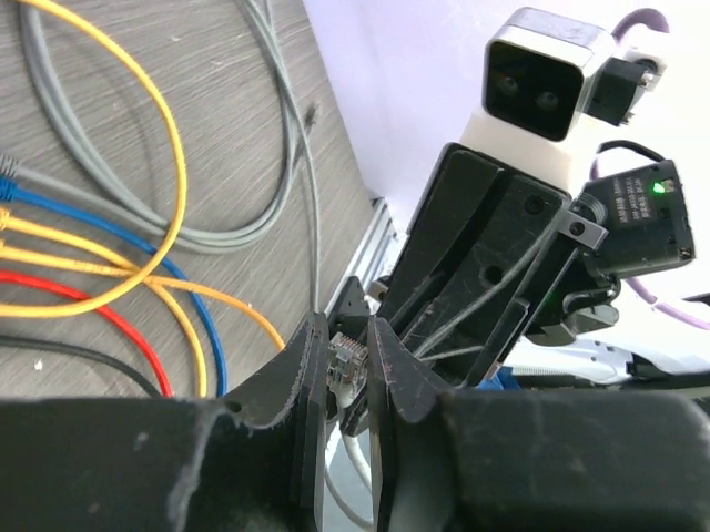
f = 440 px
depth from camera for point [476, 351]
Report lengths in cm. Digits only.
20.4
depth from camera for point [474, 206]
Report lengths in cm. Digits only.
18.2
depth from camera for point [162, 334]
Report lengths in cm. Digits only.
30.9
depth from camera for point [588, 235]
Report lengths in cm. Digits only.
18.0
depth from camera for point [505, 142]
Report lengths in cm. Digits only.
19.2
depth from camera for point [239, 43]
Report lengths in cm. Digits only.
42.8
